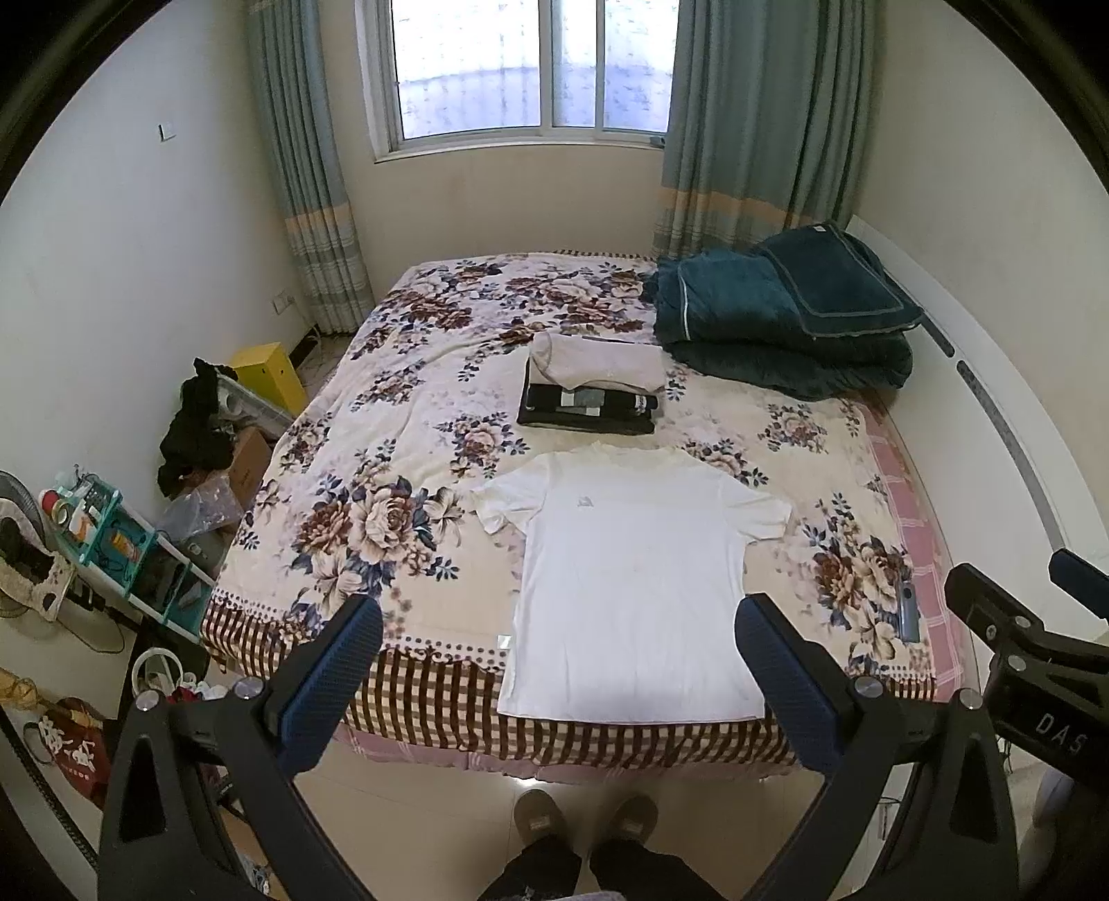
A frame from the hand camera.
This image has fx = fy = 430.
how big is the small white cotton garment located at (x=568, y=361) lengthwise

Looks like 32 cm.

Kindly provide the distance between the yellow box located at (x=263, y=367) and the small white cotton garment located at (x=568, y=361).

Close to 146 cm.

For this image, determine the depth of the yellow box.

Maybe 152 cm.

